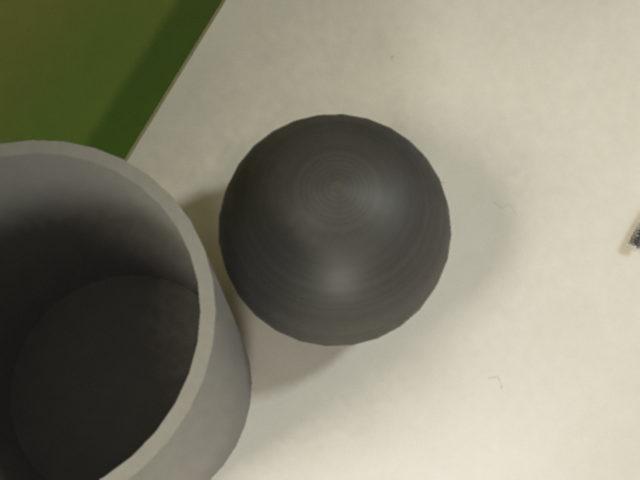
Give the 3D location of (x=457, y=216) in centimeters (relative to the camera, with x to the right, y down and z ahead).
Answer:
(4.6, -0.8, 27.6)

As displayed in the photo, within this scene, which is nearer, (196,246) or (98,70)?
(196,246)

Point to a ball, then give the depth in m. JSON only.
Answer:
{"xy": [334, 230], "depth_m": 0.206}

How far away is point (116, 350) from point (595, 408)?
0.493ft

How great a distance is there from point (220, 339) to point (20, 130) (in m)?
0.162

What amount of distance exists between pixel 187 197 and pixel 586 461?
0.152 metres

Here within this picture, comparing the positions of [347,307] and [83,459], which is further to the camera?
[83,459]

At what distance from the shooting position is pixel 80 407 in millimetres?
252

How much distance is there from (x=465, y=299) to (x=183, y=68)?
12.7 centimetres

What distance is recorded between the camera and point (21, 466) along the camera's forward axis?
0.235 m

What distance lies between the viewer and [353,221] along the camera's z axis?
0.675 ft

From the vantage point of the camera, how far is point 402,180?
21.3 centimetres

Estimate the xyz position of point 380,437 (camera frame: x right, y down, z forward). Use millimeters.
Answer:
(19, 61, 254)

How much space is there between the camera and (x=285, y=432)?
254 millimetres

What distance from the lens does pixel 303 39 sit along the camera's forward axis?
296 mm

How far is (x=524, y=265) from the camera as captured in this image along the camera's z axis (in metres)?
0.271

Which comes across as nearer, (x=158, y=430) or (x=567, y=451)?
(x=158, y=430)

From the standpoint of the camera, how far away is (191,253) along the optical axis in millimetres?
166
